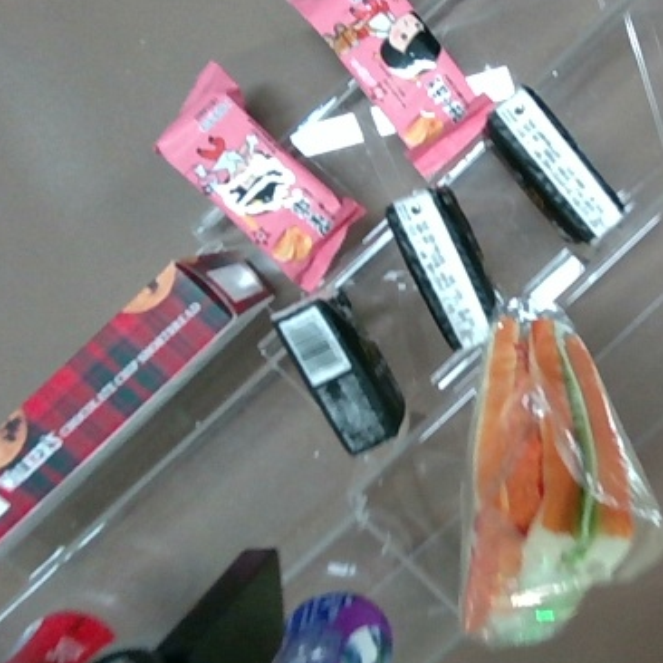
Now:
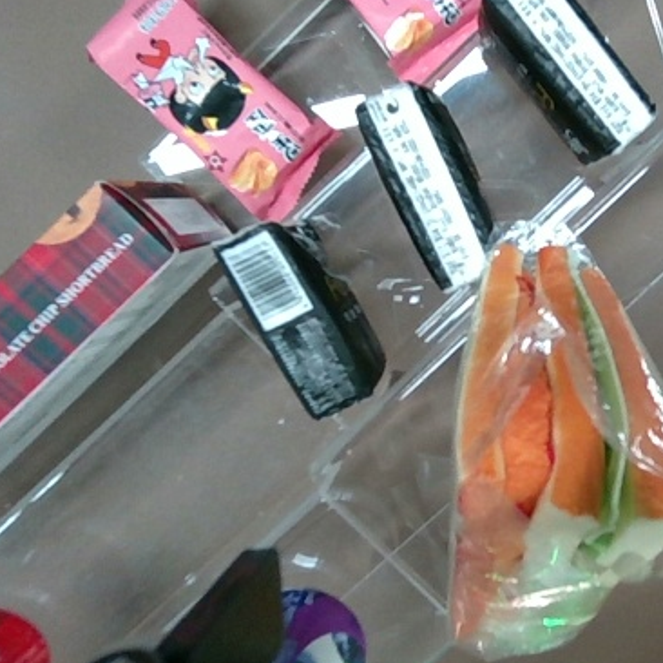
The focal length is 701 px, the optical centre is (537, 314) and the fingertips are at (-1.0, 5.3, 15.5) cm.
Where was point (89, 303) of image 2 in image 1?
[163, 359]
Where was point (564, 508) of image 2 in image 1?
[550, 529]
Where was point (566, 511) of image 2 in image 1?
[552, 531]
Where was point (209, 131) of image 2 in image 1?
[256, 211]
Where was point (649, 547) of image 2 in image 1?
[609, 558]
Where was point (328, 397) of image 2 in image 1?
[362, 437]
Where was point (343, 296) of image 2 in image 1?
[373, 354]
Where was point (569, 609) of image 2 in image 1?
[556, 606]
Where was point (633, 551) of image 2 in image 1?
[598, 560]
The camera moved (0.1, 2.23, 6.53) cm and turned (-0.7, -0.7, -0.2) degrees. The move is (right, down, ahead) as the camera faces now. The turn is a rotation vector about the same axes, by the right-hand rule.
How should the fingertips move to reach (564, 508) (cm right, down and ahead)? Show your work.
In image 1: (550, 529)
Lens distortion: small, but the parallax is too slight for a reliable depth
Estimated depth ≈ 15.1 cm
Right of the camera = (x - centre x) · depth / focal length = (564 - 537) · 15.1 / 701 = 0.6 cm
Down from the camera = (y - centre y) · depth / focal length = (508 - 314) · 15.1 / 701 = 4.2 cm
From the fingertips = (right, down, depth) - fingertips = (0.6, 4.2, 15.1) - (-1.0, 5.3, 15.5) = (1.6, -1.1, -0.4) cm
Would closing now pinch that exact spot? maybe
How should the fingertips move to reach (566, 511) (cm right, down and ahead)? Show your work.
In image 1: (552, 531)
Lens distortion: small, but the parallax is too slight for a reliable depth
Estimated depth ≈ 15.1 cm
Right of the camera = (x - centre x) · depth / focal length = (566 - 537) · 15.1 / 701 = 0.6 cm
Down from the camera = (y - centre y) · depth / focal length = (511 - 314) · 15.1 / 701 = 4.2 cm
From the fingertips = (right, down, depth) - fingertips = (0.6, 4.2, 15.1) - (-1.0, 5.3, 15.5) = (1.6, -1.1, -0.4) cm
Would closing now pinch that exact spot? maybe
